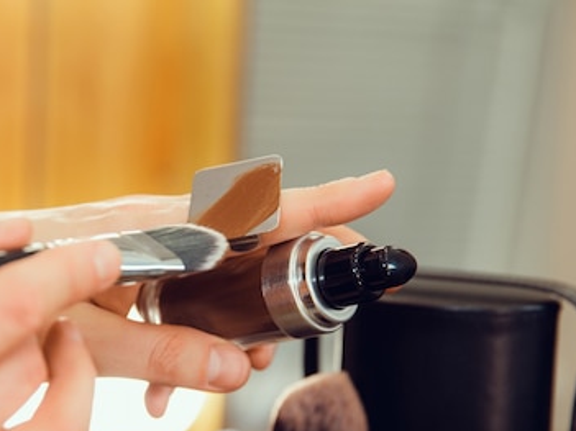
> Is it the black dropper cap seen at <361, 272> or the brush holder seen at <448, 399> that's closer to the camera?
black dropper cap
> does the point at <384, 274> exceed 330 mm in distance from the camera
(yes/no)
Yes.
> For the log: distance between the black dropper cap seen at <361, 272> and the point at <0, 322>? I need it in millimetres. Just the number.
150
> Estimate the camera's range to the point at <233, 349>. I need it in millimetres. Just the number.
685
